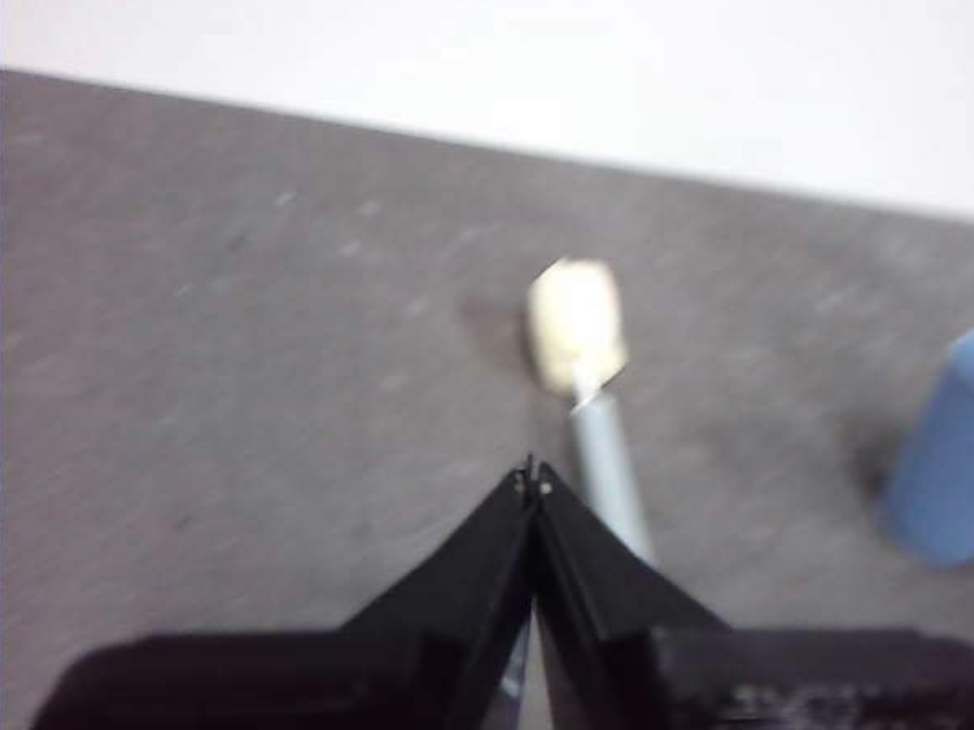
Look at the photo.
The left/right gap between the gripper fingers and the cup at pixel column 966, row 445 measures 22.5 cm to the right.
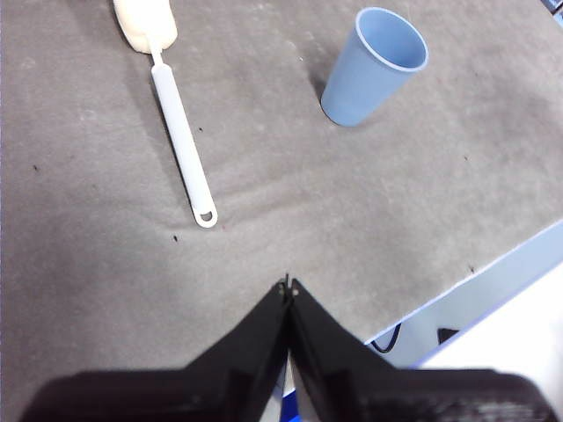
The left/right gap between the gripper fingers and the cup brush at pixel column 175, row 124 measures 10.4 cm to the left.
